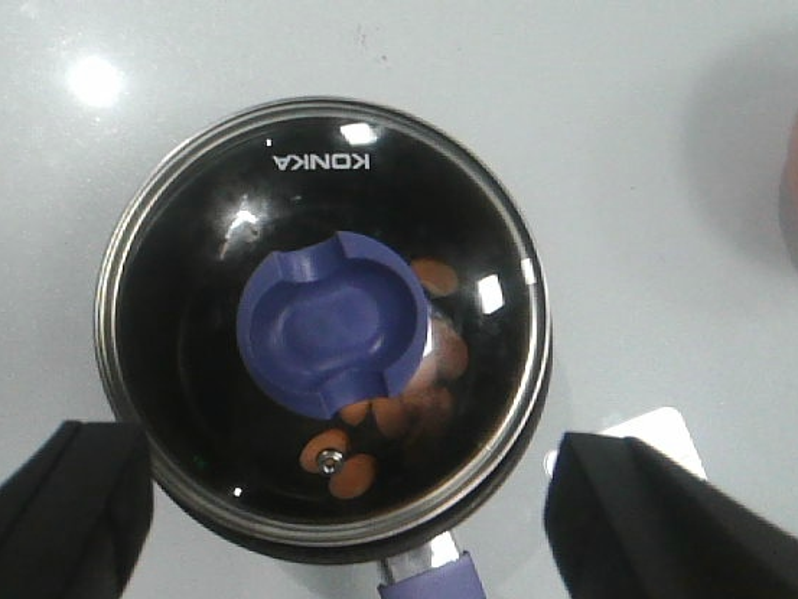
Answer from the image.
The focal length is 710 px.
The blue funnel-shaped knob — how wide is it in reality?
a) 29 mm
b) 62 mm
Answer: b
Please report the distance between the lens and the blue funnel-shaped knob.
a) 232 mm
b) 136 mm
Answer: a
